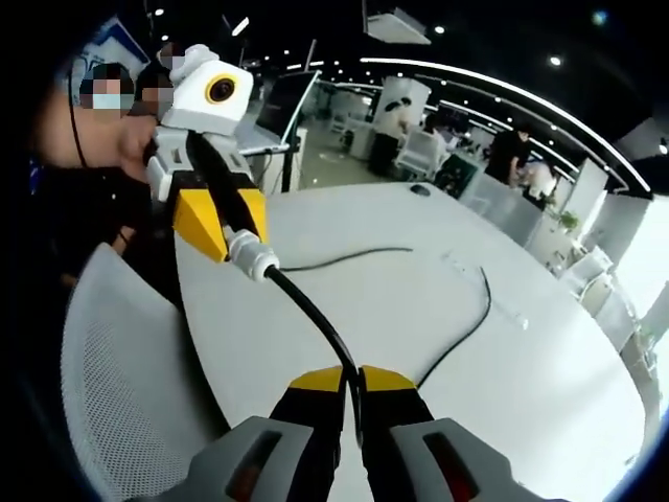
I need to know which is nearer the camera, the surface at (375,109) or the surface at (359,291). the surface at (359,291)
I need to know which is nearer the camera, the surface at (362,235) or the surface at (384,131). the surface at (362,235)
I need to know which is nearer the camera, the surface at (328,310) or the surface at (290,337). the surface at (290,337)
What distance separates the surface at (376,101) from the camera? approximately 177 in
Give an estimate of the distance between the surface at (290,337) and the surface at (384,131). approximately 144 in
